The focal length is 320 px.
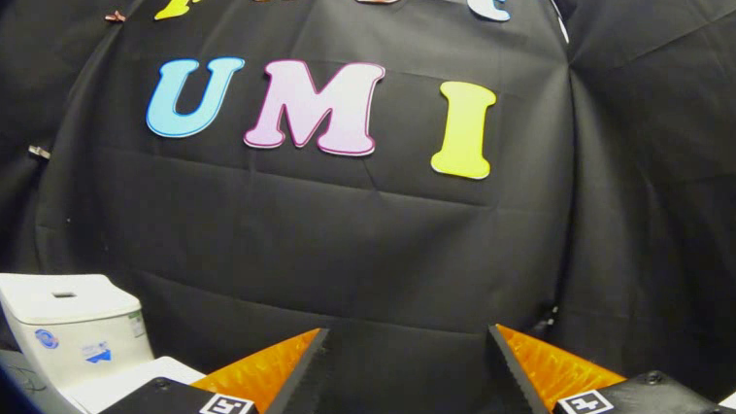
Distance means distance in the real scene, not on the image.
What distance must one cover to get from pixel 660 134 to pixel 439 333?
2.547 feet

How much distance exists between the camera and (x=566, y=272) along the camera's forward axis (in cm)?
73.1

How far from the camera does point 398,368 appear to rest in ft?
2.327

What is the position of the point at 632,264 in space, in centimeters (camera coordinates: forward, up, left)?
(54.6, -16.6, -61.2)

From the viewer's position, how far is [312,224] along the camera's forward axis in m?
0.755

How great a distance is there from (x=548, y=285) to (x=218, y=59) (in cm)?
125.3

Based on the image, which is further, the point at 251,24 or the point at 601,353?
the point at 251,24

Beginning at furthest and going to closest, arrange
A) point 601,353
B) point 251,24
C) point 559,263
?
1. point 251,24
2. point 559,263
3. point 601,353

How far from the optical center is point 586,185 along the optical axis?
0.699 meters

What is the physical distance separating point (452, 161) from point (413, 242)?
0.252m

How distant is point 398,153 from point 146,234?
0.767 meters

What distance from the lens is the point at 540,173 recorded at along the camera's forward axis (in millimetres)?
761

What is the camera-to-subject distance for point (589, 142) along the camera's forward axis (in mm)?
712

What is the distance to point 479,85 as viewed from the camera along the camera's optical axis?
80.2 cm

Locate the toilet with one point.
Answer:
(73, 339)

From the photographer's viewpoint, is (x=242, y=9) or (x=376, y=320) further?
(x=242, y=9)

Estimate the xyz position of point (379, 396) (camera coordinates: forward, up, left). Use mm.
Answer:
(701, -570, -9)

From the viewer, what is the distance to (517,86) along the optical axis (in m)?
0.804
